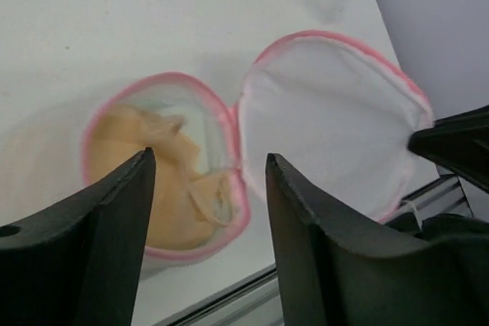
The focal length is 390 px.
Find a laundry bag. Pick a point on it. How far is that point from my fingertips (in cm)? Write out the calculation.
Where the fingertips would meet: pixel (209, 159), depth ≈ 14.9 cm
Laundry bag: pixel (322, 102), depth ≈ 28.2 cm
Ahead = object depth - fingertip depth = 28.2 - 14.9 = 13.3 cm
Right of the fingertips ≈ 7.6 cm
Down from the fingertips ≈ -2.5 cm
Distance = sqrt(ahead^2 + right^2 + down^2) = sqrt(13.3^2 + 7.6^2 + (-2.5)^2) = 15.5 cm
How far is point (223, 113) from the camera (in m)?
0.339
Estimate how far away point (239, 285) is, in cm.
42.4
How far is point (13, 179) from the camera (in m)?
0.332
